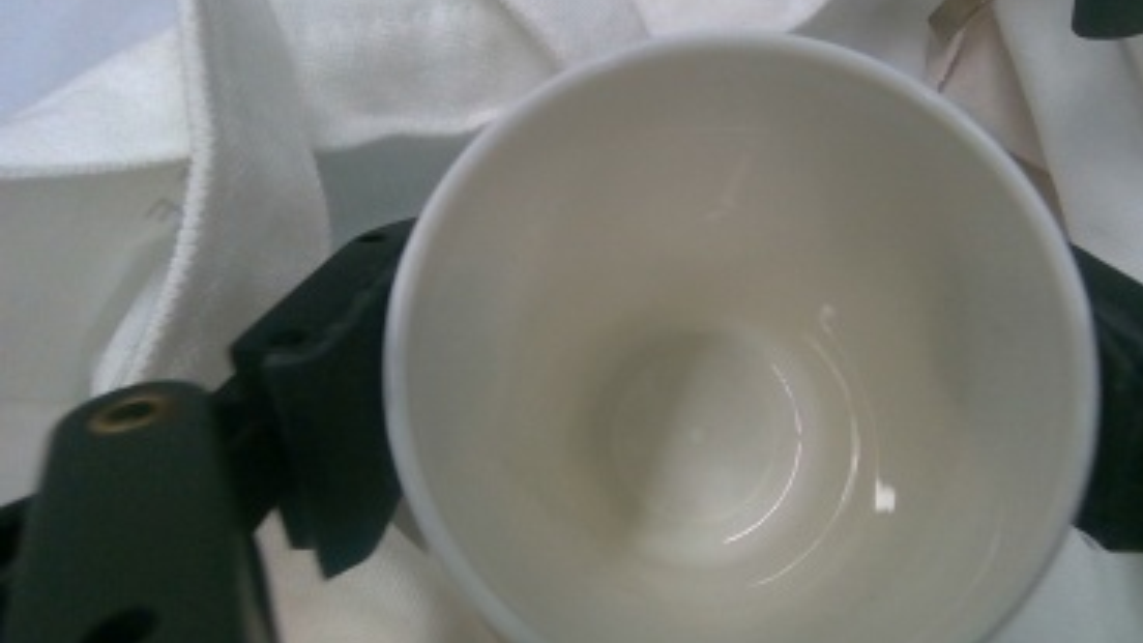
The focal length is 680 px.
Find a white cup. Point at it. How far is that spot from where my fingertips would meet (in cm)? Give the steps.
Where the fingertips would meet: at (688, 293), depth ~ 10.8 cm
White cup: at (743, 380), depth ~ 13.0 cm
Forward = object depth - fingertip depth = 13.0 - 10.8 = 2.2 cm
Right of the fingertips ~ 1.2 cm
Down from the fingertips ~ 1.6 cm
Straight-line distance = sqrt(forward**2 + right**2 + down**2) = sqrt(2.2**2 + 1.2**2 + 1.6**2) = 3.0 cm
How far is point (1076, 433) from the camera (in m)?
0.074
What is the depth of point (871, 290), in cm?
10.4
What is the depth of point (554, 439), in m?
0.113
